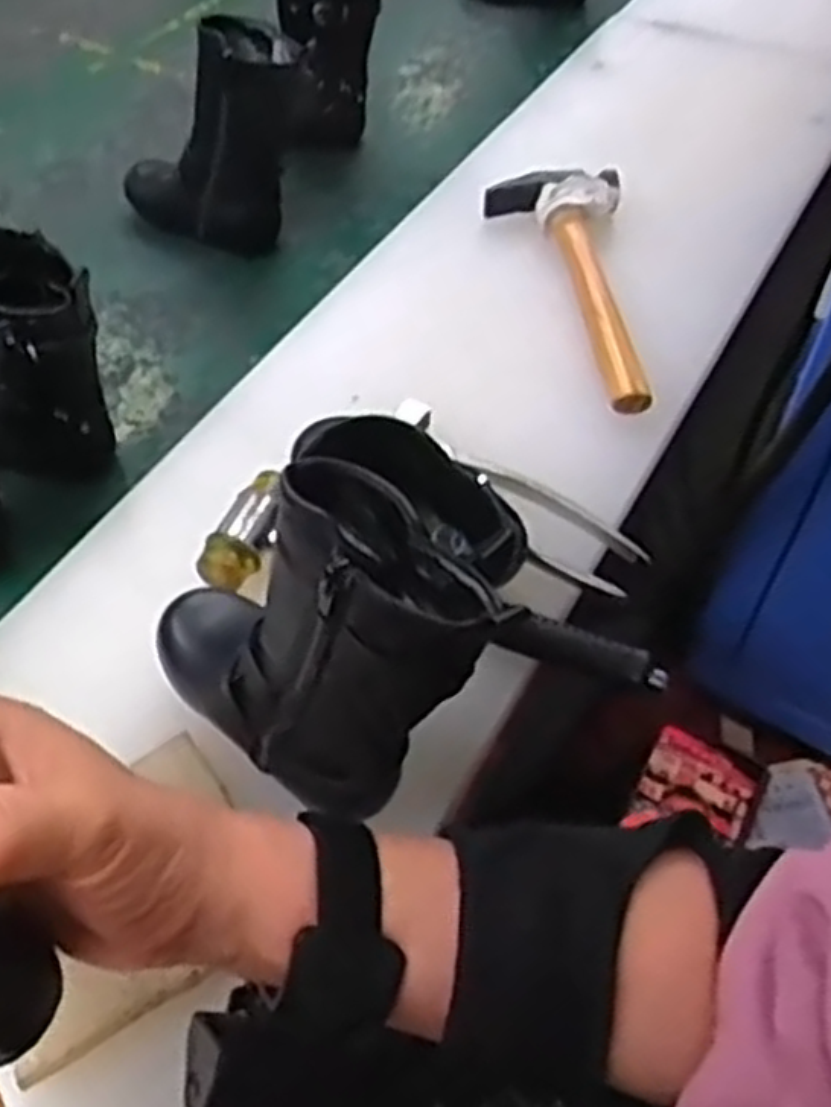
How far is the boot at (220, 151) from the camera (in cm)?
82.7
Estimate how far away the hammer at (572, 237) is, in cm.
71.9
